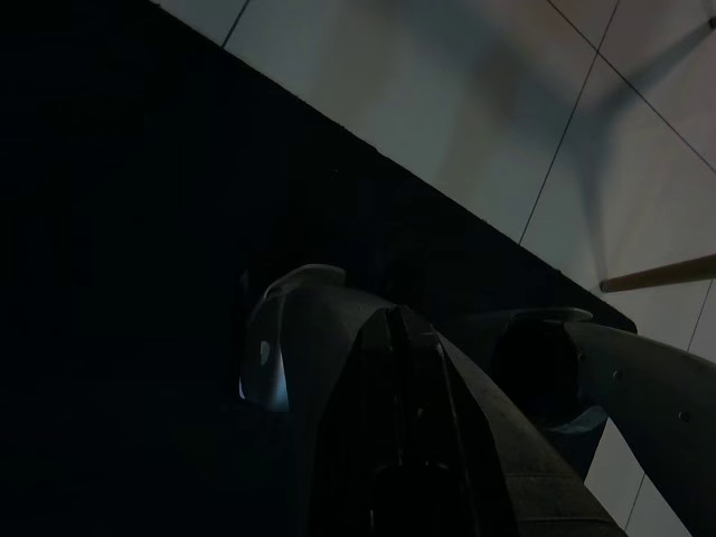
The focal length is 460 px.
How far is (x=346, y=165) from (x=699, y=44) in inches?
37.23

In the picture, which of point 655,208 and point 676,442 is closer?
point 676,442

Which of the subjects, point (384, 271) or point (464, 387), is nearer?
point (464, 387)

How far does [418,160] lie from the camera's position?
2.334ft

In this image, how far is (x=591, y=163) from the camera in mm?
882

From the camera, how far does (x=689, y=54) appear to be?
1.01 m

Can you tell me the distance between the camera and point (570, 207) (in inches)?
33.61

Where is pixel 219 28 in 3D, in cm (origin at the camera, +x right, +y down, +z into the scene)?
(-18.7, -31.5, 57.9)

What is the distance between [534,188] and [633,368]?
586 mm

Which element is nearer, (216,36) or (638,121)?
(216,36)

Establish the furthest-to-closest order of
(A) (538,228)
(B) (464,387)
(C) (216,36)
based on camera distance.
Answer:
(A) (538,228)
(C) (216,36)
(B) (464,387)

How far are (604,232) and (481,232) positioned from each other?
36.7 cm

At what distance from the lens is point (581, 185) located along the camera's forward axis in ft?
2.85

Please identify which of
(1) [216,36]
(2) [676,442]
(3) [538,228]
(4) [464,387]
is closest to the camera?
(4) [464,387]

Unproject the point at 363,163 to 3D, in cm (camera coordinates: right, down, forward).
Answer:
(-0.4, -14.7, 61.1)

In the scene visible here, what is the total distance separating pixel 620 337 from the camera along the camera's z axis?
31.1cm

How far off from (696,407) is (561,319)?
15.1cm

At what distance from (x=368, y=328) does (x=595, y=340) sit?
0.28 metres

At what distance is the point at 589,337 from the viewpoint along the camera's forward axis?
12.75 inches

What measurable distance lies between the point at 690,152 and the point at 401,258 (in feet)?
2.65

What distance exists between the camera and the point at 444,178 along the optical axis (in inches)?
28.86

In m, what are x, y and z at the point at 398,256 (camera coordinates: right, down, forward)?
(0.046, -0.024, 0.651)

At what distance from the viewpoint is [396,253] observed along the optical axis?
65.0cm
